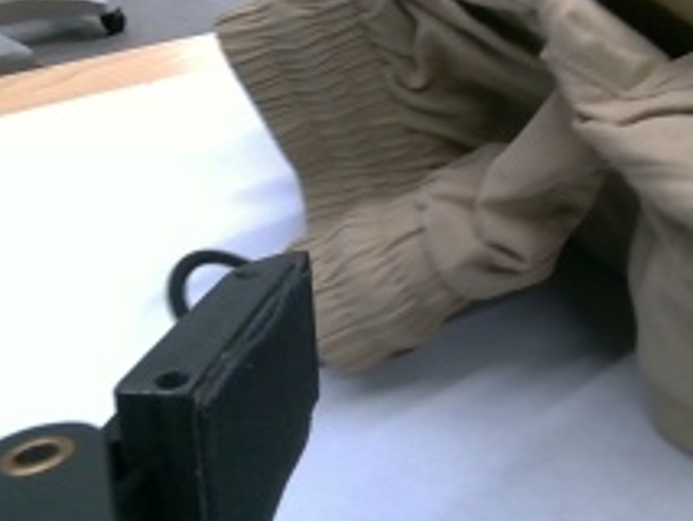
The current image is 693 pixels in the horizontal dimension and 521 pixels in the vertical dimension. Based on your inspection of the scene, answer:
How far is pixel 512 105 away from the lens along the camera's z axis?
23.0 cm

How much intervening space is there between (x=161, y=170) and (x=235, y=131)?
0.142ft

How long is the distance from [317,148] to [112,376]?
3.96 inches

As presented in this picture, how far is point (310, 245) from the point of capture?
0.754ft

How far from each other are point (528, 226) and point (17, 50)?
68.13 inches

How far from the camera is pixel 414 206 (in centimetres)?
20.7

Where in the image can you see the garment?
[603, 141]

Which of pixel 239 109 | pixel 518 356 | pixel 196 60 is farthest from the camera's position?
pixel 196 60

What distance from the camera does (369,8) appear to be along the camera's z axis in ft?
0.728

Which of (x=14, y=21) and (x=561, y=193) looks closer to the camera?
(x=561, y=193)

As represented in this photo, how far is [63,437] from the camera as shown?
0.073 meters

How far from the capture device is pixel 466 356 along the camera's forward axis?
9.14 inches

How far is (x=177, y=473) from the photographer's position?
0.236ft

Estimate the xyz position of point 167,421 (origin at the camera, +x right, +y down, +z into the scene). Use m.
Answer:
(-0.016, 0.015, 0.071)

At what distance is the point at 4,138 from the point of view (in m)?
0.353

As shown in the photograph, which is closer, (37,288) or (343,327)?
(343,327)

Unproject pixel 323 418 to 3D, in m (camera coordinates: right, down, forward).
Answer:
(-0.006, 0.047, 0.218)
